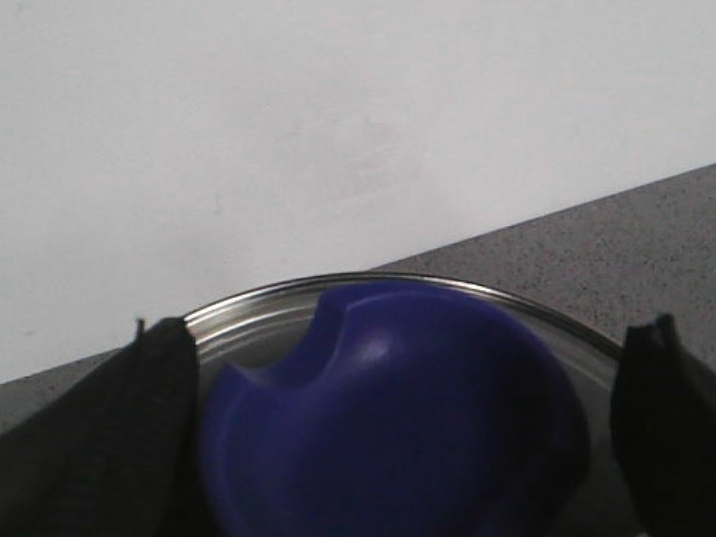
The gripper is lined up with the glossy blue rounded knob @ [420, 422] once it moves 0.1 inches right and 0.4 inches down.
The scene depth at the glossy blue rounded knob @ [420, 422] is 4.7 inches.
